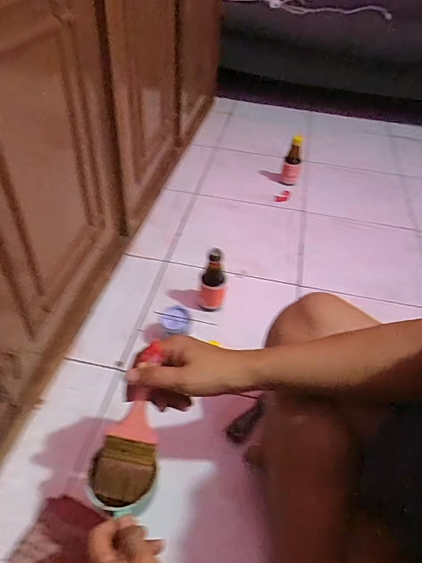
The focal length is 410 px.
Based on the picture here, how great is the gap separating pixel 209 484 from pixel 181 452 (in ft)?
0.199

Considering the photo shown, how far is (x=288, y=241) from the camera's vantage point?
1.019 meters

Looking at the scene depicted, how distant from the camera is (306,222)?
109.3cm

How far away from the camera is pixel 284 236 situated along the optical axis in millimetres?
1029

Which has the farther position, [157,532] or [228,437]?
[228,437]

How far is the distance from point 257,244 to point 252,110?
37.22 inches

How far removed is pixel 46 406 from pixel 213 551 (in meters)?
0.329

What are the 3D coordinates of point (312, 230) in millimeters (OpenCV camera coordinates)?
(265, -134, 1070)

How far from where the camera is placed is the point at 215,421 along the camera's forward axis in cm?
63.7

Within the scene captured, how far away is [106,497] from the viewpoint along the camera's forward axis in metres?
0.448

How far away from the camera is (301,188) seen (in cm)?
119.6

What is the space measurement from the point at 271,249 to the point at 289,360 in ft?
1.818

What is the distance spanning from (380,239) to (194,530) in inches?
32.90

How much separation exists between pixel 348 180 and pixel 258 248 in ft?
1.719

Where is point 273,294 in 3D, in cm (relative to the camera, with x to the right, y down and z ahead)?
(13.3, 2.8, 86.8)

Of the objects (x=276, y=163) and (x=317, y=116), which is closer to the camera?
(x=276, y=163)

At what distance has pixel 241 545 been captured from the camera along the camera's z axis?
547 mm

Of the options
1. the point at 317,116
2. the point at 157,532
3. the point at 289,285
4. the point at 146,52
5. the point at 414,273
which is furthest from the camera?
the point at 317,116

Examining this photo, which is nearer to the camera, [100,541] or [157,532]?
[100,541]

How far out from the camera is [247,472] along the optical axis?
0.601m

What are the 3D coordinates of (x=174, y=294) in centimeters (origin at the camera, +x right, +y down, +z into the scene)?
(-7.6, 2.6, 85.5)

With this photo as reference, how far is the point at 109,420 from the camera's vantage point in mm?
649

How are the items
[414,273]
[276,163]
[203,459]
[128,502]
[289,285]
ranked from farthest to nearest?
[276,163], [414,273], [289,285], [203,459], [128,502]
